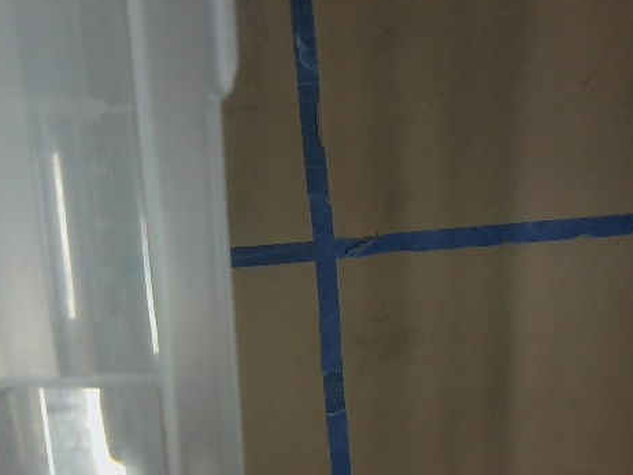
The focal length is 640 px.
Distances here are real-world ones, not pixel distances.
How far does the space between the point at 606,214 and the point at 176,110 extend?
20.5 cm

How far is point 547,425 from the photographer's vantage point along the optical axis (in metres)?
0.320

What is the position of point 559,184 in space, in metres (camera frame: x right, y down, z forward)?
(0.113, -0.025, 0.298)

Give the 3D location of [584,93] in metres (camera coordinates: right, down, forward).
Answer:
(0.121, -0.065, 0.291)

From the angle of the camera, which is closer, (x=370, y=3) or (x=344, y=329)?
(x=370, y=3)

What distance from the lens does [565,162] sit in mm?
296

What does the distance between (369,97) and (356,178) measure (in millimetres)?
37

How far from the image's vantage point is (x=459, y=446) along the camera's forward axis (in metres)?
0.322

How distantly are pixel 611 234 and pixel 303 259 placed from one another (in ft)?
0.481

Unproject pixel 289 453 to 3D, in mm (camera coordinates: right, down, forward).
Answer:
(-14, 111, 323)

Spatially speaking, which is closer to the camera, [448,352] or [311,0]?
[311,0]

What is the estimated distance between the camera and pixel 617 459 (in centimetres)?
32.3

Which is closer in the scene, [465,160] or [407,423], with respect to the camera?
[465,160]

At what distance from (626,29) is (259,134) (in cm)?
17.0

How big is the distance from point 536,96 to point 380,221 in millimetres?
90

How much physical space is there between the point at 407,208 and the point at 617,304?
0.372ft

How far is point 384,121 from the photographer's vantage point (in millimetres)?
293

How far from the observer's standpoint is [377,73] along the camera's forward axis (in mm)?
290

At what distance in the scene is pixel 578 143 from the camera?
11.61 inches

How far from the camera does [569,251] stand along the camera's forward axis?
304mm

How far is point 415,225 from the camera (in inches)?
11.88
